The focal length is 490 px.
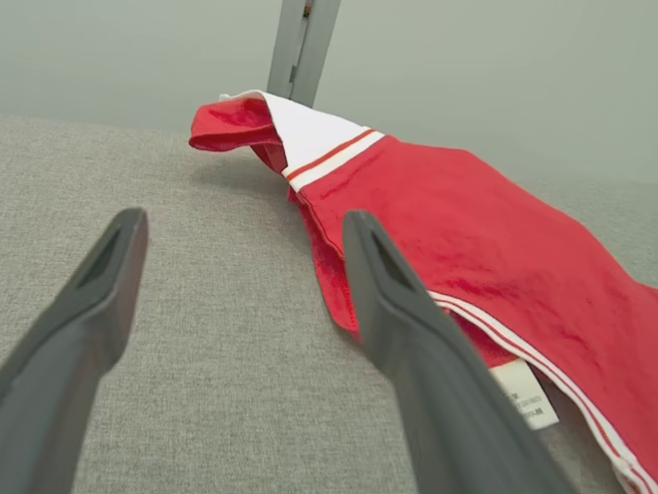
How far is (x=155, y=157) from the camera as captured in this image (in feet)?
1.16

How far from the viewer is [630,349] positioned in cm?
27.0

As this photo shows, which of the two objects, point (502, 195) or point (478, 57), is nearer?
point (502, 195)

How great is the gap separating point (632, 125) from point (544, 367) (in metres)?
0.85

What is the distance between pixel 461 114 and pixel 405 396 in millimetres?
800

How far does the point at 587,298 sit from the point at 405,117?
55.9cm

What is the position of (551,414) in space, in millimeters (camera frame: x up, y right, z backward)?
(-72, 95, -238)

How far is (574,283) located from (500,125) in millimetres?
626

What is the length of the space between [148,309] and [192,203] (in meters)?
0.10

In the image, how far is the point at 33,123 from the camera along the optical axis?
362 millimetres

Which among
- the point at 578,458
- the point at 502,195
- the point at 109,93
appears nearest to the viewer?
the point at 578,458

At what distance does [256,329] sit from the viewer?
244 millimetres

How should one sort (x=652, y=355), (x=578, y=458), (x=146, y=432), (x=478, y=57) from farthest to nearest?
1. (x=478, y=57)
2. (x=652, y=355)
3. (x=578, y=458)
4. (x=146, y=432)

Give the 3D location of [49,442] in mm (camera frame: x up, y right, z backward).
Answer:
(-26, -36, -59)

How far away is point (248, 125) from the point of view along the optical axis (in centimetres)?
30.8

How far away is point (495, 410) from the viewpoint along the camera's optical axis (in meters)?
0.07

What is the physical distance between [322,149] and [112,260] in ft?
0.74

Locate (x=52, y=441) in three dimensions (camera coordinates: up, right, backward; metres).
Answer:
(-0.026, -0.036, -0.060)

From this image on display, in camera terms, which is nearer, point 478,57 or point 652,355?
point 652,355

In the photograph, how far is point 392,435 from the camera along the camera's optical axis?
0.733 feet

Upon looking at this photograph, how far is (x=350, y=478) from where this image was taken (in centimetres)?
20.4

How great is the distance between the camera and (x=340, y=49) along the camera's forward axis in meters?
0.69

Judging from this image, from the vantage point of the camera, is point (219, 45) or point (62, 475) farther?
point (219, 45)
